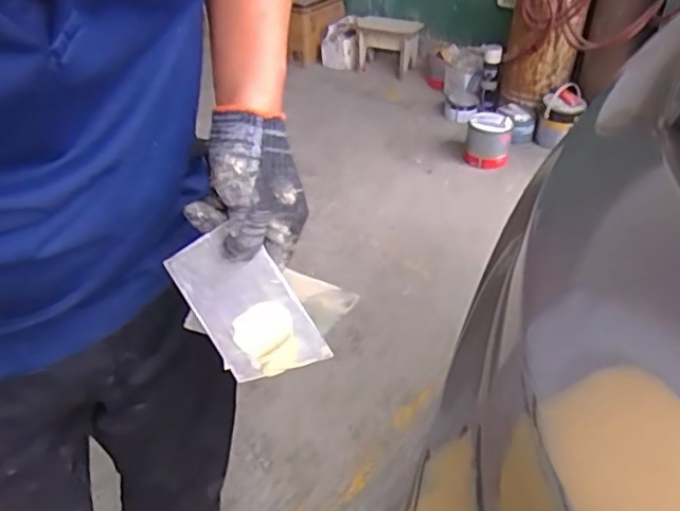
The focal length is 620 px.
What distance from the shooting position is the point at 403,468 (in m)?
1.376

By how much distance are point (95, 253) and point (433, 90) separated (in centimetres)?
226.7

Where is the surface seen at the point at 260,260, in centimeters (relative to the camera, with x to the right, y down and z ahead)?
(-6.3, 0.4, 49.2)

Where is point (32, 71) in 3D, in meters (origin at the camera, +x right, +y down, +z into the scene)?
(-0.132, -0.079, 0.268)

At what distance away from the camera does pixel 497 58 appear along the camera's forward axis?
223.3cm

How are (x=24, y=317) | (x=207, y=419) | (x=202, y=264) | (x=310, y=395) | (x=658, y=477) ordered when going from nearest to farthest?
1. (x=658, y=477)
2. (x=24, y=317)
3. (x=202, y=264)
4. (x=207, y=419)
5. (x=310, y=395)

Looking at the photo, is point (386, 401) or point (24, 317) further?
point (386, 401)

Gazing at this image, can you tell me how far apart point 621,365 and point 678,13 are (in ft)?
5.756

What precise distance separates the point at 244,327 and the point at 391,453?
3.285 feet

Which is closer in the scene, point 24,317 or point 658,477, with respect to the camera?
point 658,477

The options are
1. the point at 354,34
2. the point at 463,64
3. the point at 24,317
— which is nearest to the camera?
the point at 24,317

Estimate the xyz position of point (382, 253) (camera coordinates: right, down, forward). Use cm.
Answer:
(12.8, -0.5, 186.3)

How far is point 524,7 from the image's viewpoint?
6.629 feet

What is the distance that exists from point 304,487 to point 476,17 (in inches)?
70.57

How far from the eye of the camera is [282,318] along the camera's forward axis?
1.612ft

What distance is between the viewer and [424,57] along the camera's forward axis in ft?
8.471

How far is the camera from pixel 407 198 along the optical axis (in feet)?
6.777

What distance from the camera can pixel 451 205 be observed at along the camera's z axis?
202.6cm

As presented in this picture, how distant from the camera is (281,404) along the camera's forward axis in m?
1.444

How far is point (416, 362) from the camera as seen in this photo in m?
1.607

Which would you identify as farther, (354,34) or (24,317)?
(354,34)

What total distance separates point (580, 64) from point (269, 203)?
1.912 metres

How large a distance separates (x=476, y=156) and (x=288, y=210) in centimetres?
177.5
